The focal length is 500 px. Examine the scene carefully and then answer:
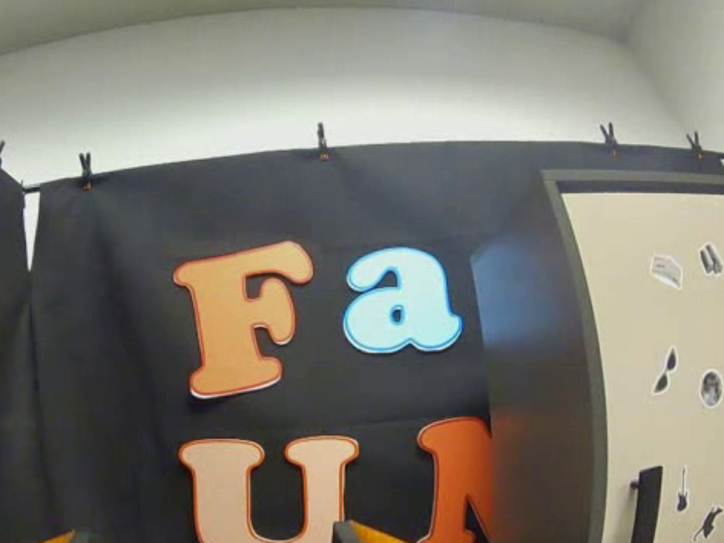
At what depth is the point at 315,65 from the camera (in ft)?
6.085

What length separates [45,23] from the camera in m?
1.688

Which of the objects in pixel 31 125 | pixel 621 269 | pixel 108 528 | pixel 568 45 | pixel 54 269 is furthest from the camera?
pixel 568 45

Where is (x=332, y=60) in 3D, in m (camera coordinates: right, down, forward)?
(-0.066, -0.987, 1.874)

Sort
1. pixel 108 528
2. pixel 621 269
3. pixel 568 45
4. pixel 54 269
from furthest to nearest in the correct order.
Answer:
pixel 568 45 → pixel 54 269 → pixel 108 528 → pixel 621 269

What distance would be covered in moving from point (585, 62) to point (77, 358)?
262.1 cm

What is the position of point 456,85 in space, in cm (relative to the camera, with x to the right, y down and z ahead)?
(43.9, -86.7, 190.6)

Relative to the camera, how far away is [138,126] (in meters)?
1.650

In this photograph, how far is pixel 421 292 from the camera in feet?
3.221

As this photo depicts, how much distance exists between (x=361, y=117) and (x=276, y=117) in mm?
313

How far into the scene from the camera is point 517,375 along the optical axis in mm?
658

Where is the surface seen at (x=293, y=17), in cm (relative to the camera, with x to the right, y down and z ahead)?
(-21.6, -131.3, 196.0)

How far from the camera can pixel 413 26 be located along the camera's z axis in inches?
79.85

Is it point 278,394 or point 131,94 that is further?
point 131,94

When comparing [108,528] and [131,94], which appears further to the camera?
[131,94]

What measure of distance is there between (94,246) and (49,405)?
0.415m

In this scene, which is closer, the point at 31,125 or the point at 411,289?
the point at 411,289

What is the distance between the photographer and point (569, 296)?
50.7 centimetres

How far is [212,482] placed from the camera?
82.9cm

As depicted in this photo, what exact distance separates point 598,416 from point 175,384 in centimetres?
76.0

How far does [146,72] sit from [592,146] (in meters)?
1.689

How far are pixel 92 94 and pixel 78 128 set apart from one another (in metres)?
0.210

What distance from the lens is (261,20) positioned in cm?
193.3
